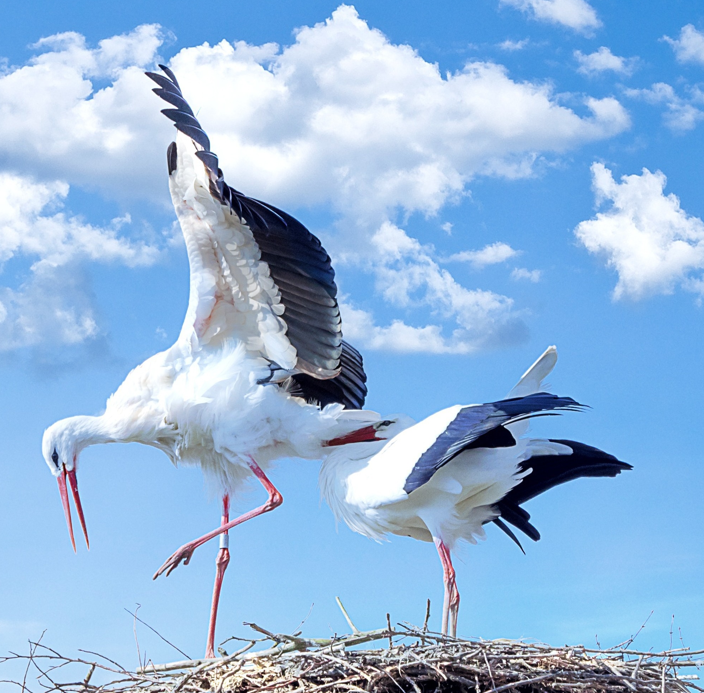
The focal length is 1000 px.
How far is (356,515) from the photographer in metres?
5.41

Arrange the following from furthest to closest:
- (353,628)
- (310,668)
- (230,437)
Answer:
1. (230,437)
2. (353,628)
3. (310,668)

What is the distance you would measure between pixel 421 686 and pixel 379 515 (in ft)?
4.16

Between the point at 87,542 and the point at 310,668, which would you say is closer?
the point at 310,668

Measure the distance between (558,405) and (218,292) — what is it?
2145 millimetres

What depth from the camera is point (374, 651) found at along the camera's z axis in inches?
164

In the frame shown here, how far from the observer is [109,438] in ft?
20.4

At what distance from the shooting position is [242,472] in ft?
20.5

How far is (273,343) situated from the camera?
584cm

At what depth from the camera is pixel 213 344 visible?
20.0 ft

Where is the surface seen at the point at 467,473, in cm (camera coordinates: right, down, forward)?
(59, 65, 515)

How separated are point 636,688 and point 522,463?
4.40ft

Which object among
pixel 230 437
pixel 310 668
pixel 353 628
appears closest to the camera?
pixel 310 668

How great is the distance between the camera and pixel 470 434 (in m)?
4.84

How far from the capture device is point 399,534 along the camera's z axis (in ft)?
18.2

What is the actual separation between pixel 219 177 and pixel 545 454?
228 cm

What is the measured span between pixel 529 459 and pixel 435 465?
78 centimetres

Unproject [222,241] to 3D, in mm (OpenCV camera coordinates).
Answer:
(-725, -588, 5617)

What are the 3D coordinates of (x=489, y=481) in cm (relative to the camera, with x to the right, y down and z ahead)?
(71, 70, 518)

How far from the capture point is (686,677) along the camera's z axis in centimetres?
456

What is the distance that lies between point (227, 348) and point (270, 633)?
223 centimetres

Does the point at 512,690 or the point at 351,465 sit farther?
the point at 351,465

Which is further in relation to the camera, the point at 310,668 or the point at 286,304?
the point at 286,304
